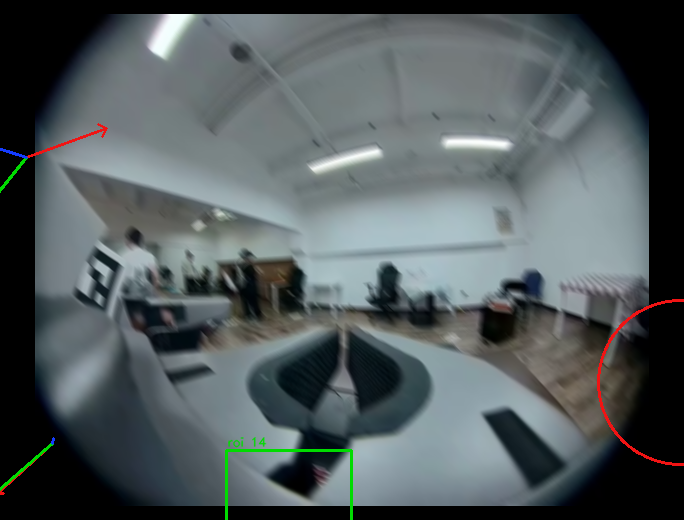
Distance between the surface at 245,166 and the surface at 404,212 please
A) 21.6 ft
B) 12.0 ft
B
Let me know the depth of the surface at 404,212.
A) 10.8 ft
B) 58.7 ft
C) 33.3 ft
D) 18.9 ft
A
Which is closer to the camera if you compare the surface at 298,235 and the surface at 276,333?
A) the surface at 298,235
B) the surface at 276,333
B
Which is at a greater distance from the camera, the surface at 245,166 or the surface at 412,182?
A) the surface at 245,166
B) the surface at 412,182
B
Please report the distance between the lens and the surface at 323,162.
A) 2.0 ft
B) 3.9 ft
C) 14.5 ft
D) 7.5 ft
D
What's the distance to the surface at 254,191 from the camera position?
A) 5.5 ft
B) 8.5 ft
B
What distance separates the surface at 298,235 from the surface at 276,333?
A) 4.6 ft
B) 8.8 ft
B
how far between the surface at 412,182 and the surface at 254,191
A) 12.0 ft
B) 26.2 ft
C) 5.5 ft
A
